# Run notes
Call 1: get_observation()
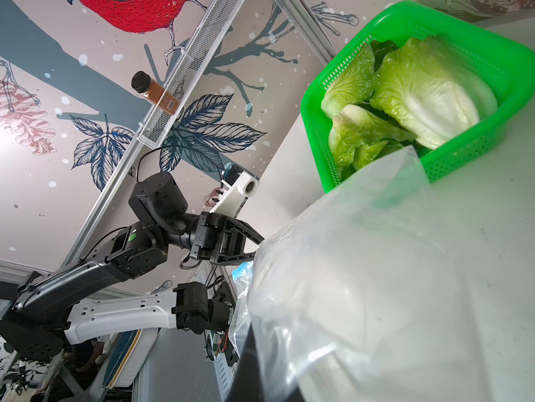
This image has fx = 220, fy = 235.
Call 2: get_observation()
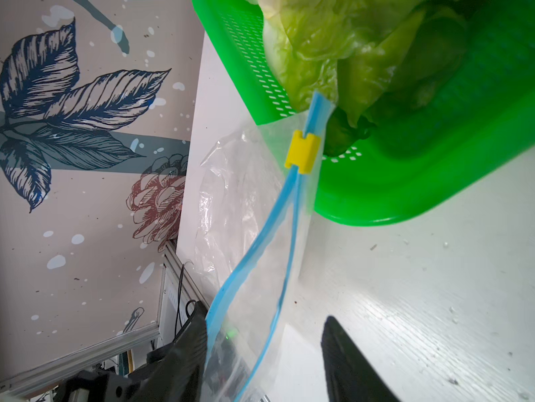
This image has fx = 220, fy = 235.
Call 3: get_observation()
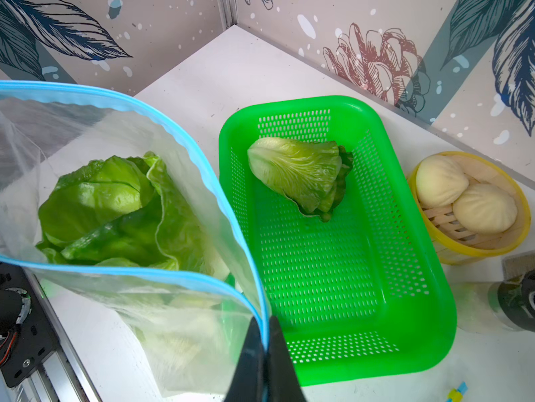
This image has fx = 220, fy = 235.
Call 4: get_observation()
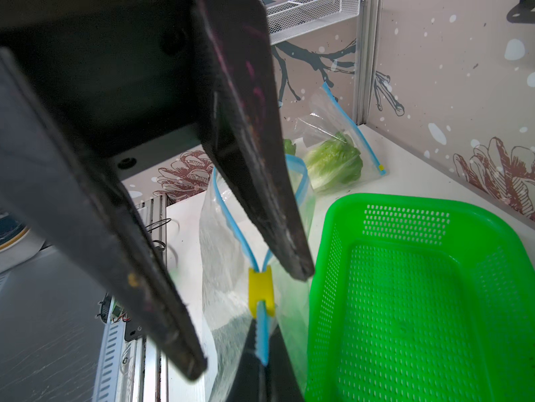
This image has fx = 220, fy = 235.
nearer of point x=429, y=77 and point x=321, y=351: point x=321, y=351
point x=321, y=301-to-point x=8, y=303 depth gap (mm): 222
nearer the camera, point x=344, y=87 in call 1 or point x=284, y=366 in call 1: point x=284, y=366 in call 1
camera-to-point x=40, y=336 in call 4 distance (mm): 482
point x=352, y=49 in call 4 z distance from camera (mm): 690
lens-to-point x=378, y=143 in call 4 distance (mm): 696
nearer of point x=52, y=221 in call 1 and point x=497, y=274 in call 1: point x=497, y=274 in call 1
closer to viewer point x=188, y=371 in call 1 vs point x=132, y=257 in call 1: point x=132, y=257 in call 1
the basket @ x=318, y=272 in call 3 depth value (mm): 373
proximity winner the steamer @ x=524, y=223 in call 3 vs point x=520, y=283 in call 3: point x=520, y=283 in call 3
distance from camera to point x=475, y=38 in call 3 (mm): 391
